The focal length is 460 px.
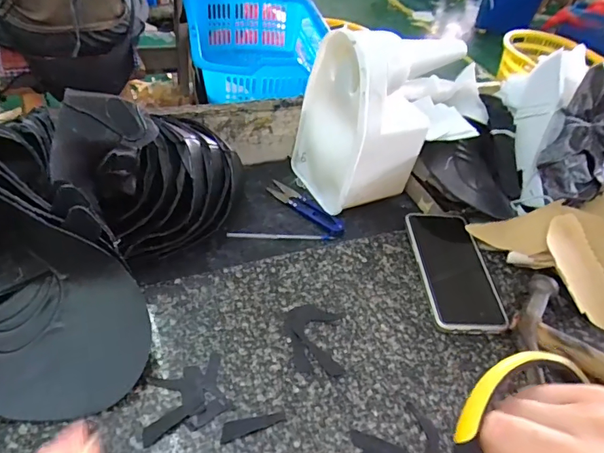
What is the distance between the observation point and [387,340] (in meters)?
0.45

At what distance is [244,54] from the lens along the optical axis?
5.744 ft

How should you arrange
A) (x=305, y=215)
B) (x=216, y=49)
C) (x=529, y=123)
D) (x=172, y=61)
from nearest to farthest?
1. (x=305, y=215)
2. (x=529, y=123)
3. (x=216, y=49)
4. (x=172, y=61)

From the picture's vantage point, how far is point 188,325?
0.43m

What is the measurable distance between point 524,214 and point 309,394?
0.42 metres

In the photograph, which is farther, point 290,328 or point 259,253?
point 259,253

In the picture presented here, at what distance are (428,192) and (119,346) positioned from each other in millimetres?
425

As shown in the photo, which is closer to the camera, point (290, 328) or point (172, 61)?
point (290, 328)

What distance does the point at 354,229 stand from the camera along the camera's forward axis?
585mm

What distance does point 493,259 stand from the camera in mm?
549

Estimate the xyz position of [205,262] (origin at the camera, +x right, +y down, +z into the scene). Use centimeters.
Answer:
(-10.7, 4.0, 51.1)

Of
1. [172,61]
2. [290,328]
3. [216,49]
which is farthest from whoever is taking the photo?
[172,61]

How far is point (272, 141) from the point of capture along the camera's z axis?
0.64 meters

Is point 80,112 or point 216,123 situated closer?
point 80,112

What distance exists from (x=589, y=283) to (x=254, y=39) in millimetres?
1531

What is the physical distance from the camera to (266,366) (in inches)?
16.09

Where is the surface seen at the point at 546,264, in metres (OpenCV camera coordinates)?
(0.284, 0.044, 0.538)

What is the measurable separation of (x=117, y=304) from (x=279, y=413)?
162 mm

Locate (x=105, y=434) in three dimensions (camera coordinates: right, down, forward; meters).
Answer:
(-0.150, 0.159, 0.351)

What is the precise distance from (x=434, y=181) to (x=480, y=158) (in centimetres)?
10.4

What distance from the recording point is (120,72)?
130.1cm

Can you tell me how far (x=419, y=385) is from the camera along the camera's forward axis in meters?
0.41

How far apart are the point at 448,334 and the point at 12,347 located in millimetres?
387
